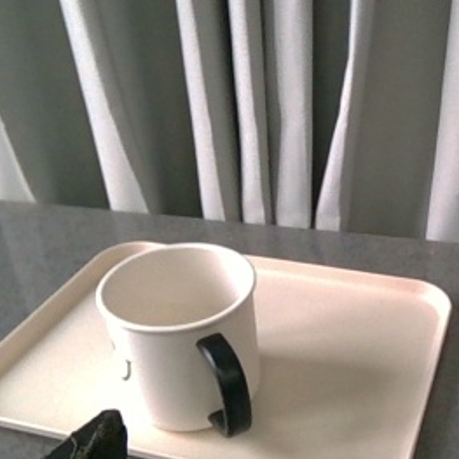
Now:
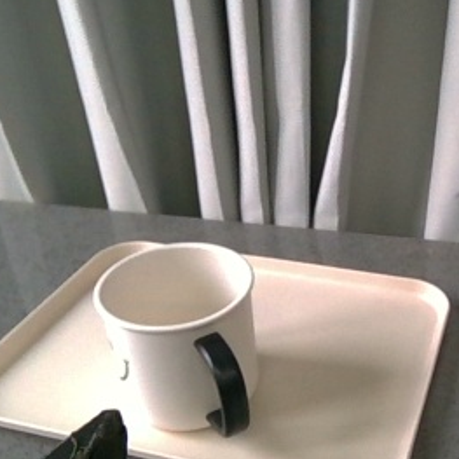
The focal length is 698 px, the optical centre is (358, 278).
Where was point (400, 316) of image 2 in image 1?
[401, 317]
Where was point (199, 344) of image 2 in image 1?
[202, 345]
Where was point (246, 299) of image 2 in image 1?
[248, 299]
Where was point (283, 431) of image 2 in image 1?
[285, 432]
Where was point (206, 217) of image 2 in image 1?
[208, 217]
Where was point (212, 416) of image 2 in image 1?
[214, 416]
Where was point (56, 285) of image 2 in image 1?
[58, 285]
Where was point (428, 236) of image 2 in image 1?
[430, 237]
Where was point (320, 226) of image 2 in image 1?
[321, 226]
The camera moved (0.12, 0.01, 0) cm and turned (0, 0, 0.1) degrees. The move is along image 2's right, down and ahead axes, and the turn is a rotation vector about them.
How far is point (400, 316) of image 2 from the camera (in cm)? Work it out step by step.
Match in image 1: (401, 317)
Lens distortion: small
Corrected for the turn = (401, 317) rotated by (0, 0, -0.1) degrees = (401, 317)
Shift in x = 401 - 400 = 1 px, too small to triangulate
Estimated depth: about 53.9 cm
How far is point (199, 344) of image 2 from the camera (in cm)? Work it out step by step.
Match in image 1: (202, 345)
Lens distortion: small
Corrected for the turn = (202, 345) rotated by (0, 0, -0.1) degrees = (202, 345)
Shift in x = 202 - 199 = 3 px, too small to triangulate
Estimated depth: about 38.4 cm
